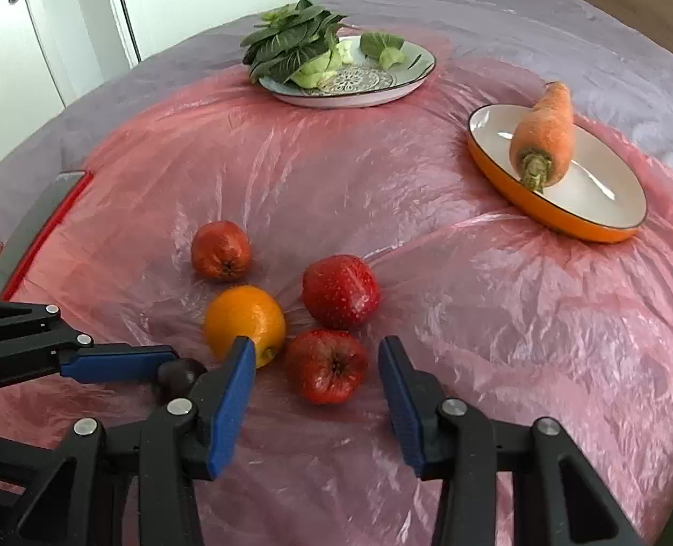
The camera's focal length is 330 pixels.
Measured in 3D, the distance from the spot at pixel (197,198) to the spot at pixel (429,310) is 15.3cm.
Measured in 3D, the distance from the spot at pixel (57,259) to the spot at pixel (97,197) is 6.0cm.
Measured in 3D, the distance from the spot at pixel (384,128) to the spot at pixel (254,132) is 10.2cm.
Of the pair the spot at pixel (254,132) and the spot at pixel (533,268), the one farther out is the spot at pixel (254,132).
